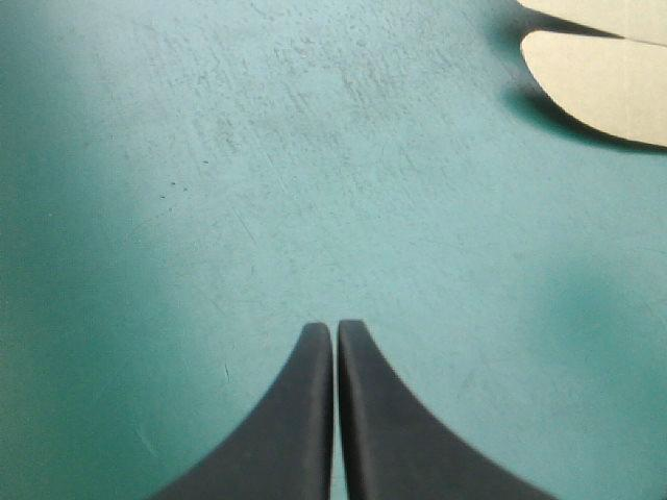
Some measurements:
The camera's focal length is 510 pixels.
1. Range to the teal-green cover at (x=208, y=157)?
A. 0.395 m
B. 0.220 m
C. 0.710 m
A. 0.395 m
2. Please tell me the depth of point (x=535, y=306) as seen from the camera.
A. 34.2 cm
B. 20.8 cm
A. 34.2 cm
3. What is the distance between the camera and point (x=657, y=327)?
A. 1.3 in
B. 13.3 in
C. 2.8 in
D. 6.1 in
B. 13.3 in
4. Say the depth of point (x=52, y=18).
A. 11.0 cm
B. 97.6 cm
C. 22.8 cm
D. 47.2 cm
D. 47.2 cm
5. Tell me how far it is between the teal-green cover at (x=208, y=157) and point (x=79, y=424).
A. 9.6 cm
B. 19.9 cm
B. 19.9 cm
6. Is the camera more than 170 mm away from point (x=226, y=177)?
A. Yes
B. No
A. Yes
